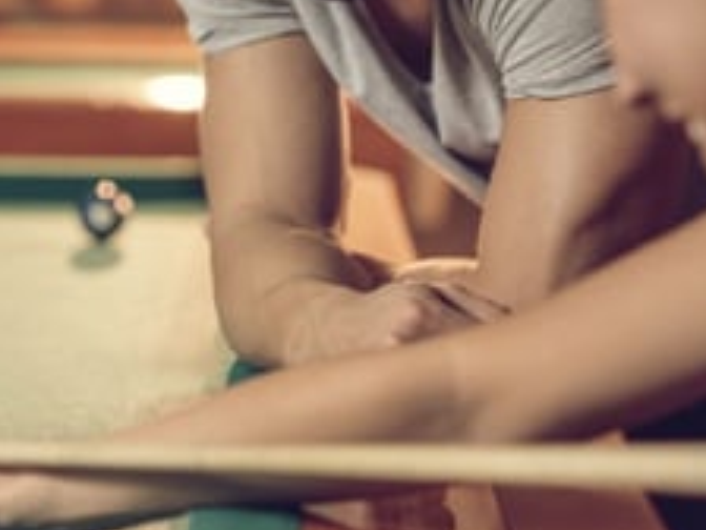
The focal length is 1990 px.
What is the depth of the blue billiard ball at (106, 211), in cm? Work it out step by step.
Edges: (123, 187), (86, 233)
Real size ≈ 8.2 cm
Apparent size = √((123 - 86)² + (233 - 187)²) = 59 px
Depth = focal length · real size / apparent size = 1990 · 8.2 / 59 = 276.6 cm
